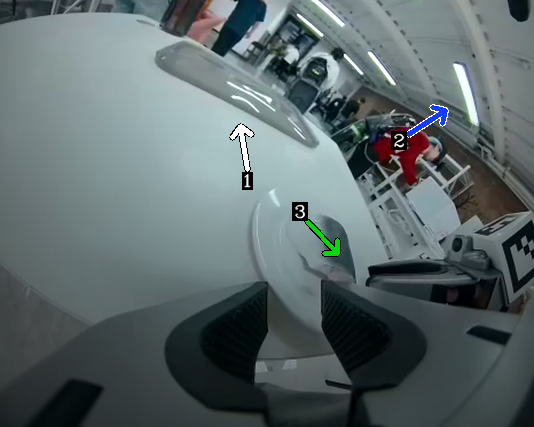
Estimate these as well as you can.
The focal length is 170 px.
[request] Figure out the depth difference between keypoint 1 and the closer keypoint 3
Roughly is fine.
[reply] around 8 cm
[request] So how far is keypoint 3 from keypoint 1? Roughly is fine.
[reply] around 20 cm
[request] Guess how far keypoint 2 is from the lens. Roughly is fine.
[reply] around 219 cm
